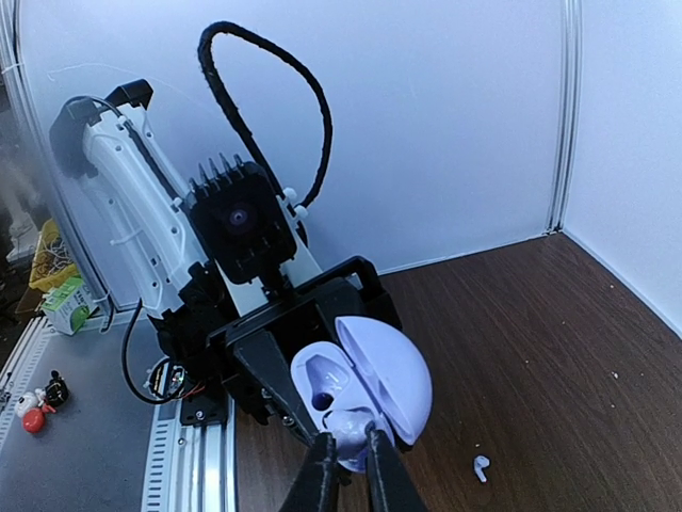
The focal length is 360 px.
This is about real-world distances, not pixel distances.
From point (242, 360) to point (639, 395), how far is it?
20.49 inches

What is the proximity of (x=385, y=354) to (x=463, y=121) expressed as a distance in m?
0.603

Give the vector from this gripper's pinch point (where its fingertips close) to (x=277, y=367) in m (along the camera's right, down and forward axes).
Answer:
(-0.031, -0.006, 0.055)

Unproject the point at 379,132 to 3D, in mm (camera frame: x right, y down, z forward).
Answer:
(57, -205, 589)

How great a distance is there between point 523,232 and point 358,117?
1.539 feet

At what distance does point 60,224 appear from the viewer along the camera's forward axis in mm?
526

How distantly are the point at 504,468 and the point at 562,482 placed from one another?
73mm

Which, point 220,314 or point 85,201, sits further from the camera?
point 85,201

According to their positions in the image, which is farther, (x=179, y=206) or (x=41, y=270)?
(x=41, y=270)

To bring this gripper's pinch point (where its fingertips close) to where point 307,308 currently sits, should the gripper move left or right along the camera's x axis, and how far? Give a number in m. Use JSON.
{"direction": "left", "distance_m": 0.020}

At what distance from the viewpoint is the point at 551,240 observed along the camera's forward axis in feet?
2.268

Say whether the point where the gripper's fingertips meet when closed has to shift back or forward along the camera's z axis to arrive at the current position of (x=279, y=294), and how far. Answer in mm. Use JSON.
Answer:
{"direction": "forward", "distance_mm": 96}

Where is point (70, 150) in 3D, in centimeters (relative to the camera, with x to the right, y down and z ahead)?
(-27.7, -10.3, 28.0)

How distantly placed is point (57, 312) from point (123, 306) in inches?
5.88

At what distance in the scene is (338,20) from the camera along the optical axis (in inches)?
18.80

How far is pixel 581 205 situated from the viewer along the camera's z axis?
0.670m

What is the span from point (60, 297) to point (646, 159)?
1161mm

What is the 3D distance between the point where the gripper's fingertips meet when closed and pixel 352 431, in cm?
1.2

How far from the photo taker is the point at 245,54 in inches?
18.88

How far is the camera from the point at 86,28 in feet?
1.270

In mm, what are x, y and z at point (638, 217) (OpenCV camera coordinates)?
(537, -67, 511)

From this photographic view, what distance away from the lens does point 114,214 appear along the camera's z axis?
34.3 centimetres

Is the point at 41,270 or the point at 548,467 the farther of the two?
the point at 41,270

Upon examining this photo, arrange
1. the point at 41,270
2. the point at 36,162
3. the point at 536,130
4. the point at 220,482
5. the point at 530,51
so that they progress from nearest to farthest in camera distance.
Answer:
the point at 220,482 → the point at 36,162 → the point at 530,51 → the point at 536,130 → the point at 41,270

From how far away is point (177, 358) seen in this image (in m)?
0.434

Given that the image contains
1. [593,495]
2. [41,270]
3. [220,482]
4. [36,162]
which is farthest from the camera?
[41,270]

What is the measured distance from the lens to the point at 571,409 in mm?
377
